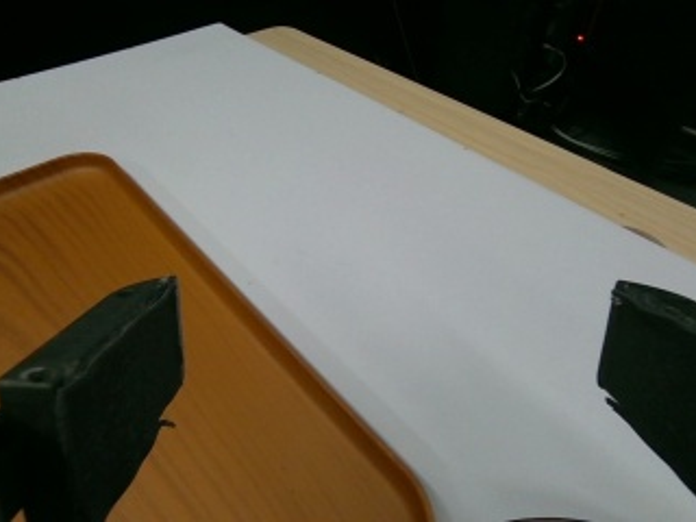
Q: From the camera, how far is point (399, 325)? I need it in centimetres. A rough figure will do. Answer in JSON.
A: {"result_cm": 27}
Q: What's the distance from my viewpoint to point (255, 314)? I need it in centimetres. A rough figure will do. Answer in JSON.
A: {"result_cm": 26}
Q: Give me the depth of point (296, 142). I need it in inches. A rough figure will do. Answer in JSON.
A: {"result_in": 16}
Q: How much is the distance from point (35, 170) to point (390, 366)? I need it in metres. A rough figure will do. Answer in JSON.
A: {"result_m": 0.31}
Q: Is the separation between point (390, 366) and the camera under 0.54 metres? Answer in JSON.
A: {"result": true}
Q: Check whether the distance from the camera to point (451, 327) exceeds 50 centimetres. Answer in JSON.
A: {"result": false}
